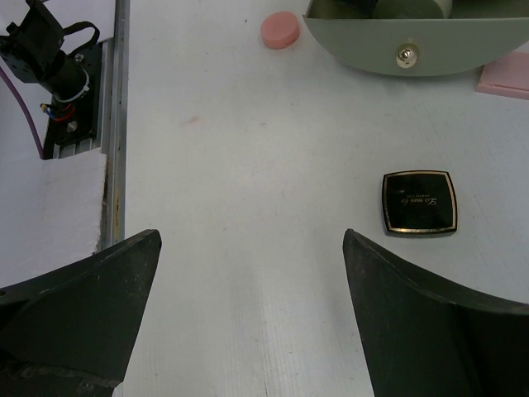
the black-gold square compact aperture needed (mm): 67
